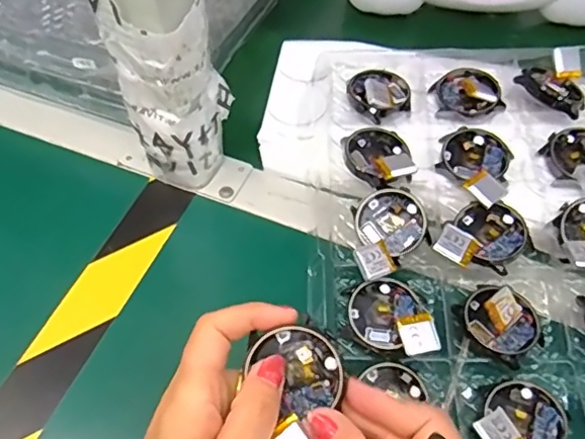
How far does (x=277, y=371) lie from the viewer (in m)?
0.252

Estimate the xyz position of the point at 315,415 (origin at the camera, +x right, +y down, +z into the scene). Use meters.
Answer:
(0.009, 0.081, 0.235)

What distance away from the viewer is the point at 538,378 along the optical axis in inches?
13.33

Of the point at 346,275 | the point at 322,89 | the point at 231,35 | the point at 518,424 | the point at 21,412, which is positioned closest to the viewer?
the point at 518,424

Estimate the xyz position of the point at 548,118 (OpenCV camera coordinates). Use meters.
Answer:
(0.183, -0.072, 0.416)

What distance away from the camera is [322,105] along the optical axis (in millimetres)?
434

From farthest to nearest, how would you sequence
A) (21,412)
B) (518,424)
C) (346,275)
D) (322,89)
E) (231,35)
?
(21,412), (231,35), (322,89), (346,275), (518,424)

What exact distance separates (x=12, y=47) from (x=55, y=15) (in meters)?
0.041

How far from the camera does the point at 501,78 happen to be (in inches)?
17.38

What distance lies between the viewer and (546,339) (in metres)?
0.351

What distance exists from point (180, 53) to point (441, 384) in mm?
244

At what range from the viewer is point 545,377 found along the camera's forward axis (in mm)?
337

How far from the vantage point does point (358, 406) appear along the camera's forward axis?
24.6 centimetres

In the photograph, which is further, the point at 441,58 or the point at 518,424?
the point at 441,58

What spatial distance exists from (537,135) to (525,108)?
0.024m

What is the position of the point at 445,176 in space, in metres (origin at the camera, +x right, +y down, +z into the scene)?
(0.103, -0.029, 0.390)

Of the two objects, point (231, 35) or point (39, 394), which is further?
point (39, 394)

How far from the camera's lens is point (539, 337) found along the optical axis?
0.344 m

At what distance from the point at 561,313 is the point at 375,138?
6.52 inches

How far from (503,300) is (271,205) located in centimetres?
17.3

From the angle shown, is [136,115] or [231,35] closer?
[136,115]

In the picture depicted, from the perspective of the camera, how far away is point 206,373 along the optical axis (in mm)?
242

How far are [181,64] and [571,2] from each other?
38.7 cm
